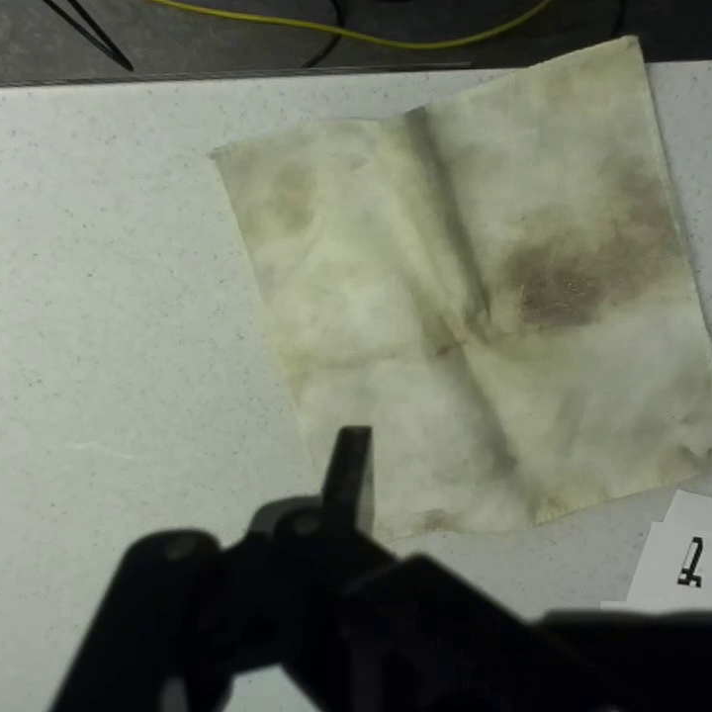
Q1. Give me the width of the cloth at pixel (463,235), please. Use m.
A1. 0.267

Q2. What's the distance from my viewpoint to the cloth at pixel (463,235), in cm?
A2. 44.9

